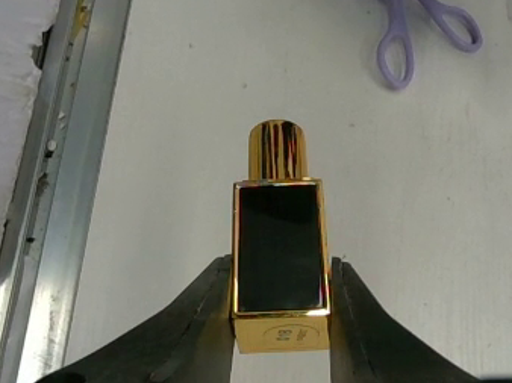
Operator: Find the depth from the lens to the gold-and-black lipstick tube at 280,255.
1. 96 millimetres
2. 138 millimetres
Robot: 2
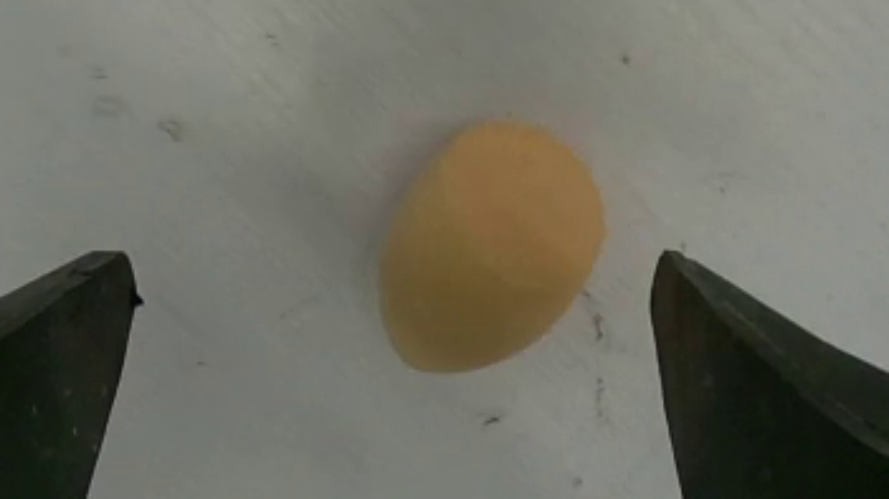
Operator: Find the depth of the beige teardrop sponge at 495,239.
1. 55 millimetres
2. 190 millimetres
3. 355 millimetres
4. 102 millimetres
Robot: 2
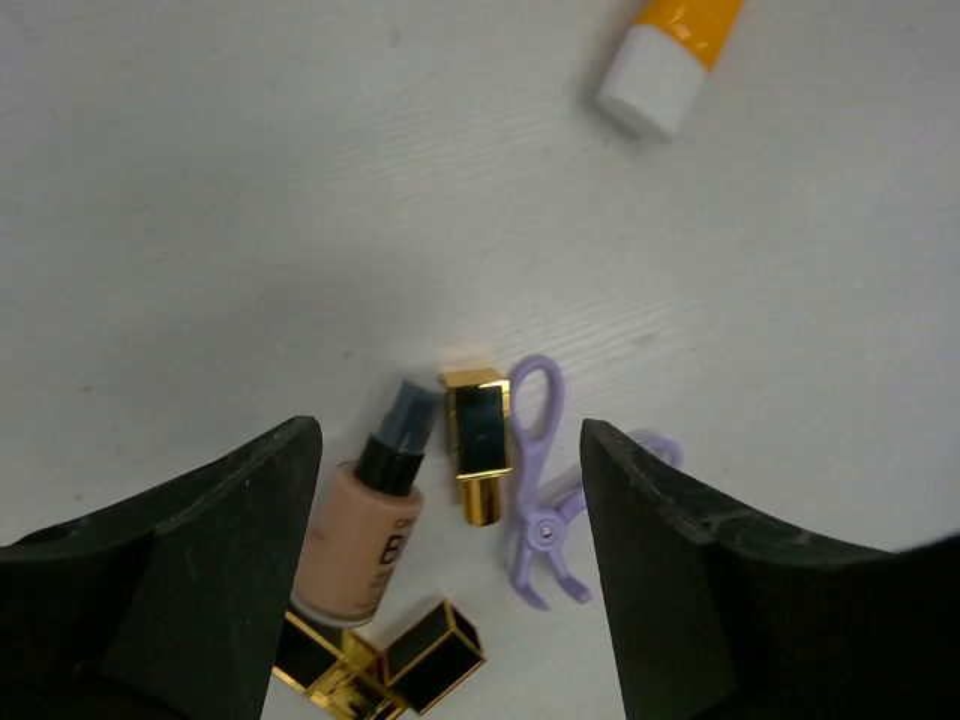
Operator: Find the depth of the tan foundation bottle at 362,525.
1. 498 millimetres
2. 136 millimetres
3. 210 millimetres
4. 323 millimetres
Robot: 3
